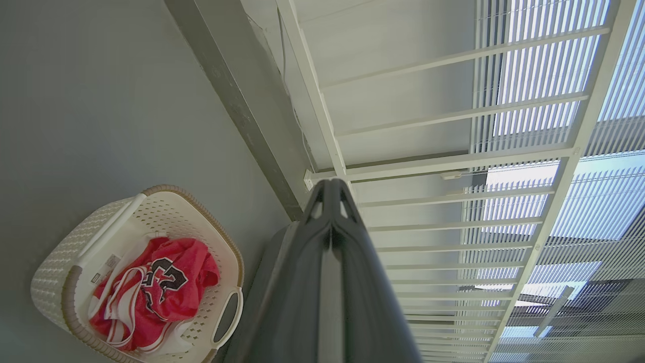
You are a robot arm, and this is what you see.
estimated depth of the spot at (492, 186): 102.7 cm
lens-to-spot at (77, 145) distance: 38.0 cm
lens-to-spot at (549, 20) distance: 66.1 cm
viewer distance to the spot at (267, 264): 72.7 cm
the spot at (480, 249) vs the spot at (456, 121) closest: The spot at (456, 121)
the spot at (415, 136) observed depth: 111.1 cm
